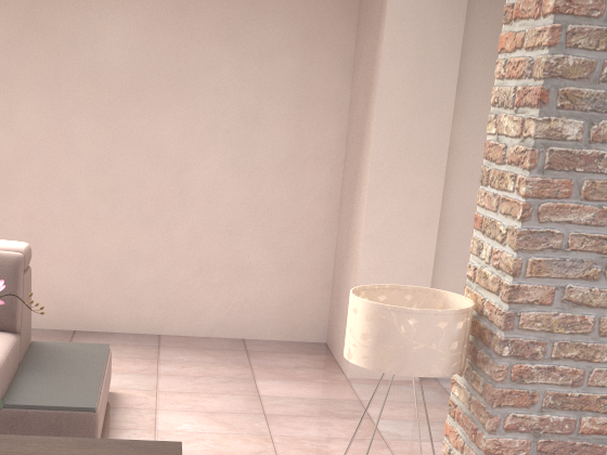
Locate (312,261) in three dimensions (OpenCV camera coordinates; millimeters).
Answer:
(53, 207, 5883)

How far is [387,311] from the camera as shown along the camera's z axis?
2948mm

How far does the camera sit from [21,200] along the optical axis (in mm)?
5615

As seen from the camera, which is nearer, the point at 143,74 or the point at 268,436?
the point at 268,436

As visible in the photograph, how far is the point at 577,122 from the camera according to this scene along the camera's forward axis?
9.34ft

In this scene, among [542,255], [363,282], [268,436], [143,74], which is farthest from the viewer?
[143,74]

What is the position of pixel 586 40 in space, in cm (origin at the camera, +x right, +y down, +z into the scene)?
(75, -48, 282)

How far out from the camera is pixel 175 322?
582 centimetres

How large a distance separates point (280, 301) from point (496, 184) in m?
2.94

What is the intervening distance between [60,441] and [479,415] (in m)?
1.30

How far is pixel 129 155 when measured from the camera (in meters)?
5.66

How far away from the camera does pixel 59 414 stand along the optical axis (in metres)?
3.60

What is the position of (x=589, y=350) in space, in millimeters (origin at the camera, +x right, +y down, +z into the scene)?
(845, 366, 2945)

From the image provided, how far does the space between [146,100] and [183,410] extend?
6.46 ft

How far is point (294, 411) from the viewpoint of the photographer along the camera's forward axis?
455 centimetres

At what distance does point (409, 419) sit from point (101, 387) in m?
1.49

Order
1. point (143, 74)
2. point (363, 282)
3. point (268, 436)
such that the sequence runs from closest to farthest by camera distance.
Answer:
1. point (268, 436)
2. point (363, 282)
3. point (143, 74)

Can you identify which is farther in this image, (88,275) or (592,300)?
(88,275)

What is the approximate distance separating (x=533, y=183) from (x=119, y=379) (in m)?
2.65

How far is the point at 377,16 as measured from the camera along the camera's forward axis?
5195 mm

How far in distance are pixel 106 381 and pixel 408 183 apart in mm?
1887

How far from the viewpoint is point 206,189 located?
5746 mm
